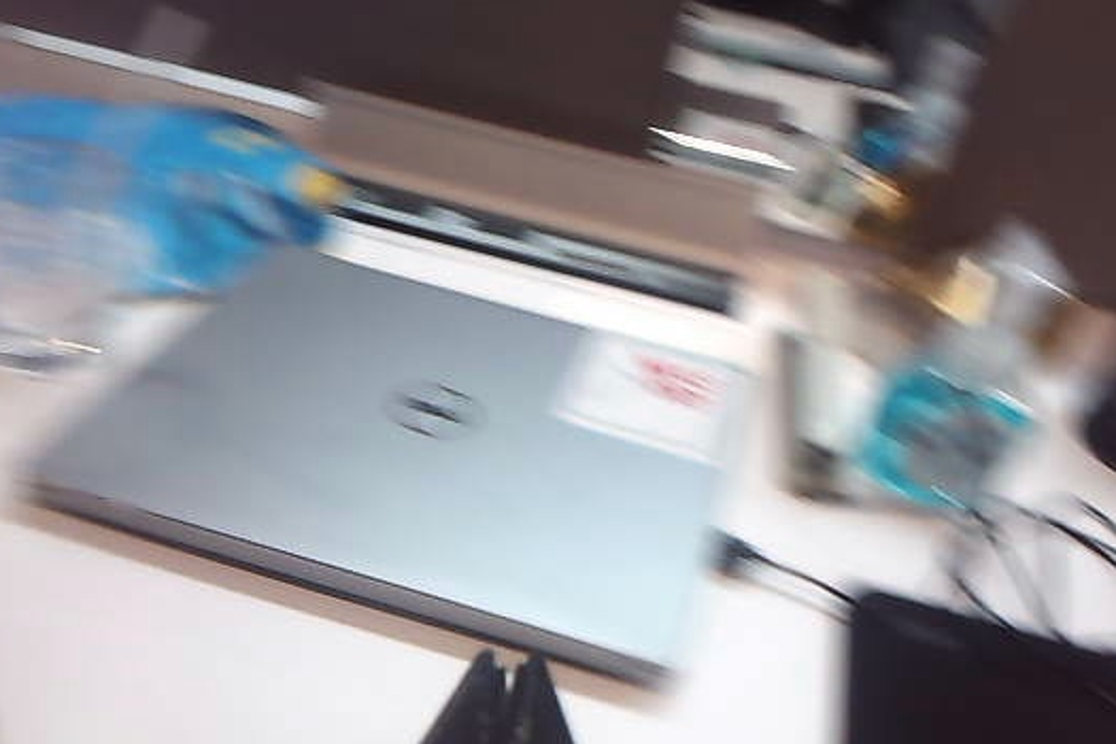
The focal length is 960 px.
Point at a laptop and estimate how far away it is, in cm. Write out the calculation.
Location: (411, 449)
Edges: (158, 353), (716, 520)
Span in the image = √((716 − 158)² + (520 − 353)²) = 582 px
True span ≈ 31.2 cm
Distance from the camera = focal length × true span ÷ span in the image = 960 × 31.2 ÷ 582 = 51.5 cm
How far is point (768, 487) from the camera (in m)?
0.548
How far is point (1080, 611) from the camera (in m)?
0.510
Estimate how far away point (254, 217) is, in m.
0.637
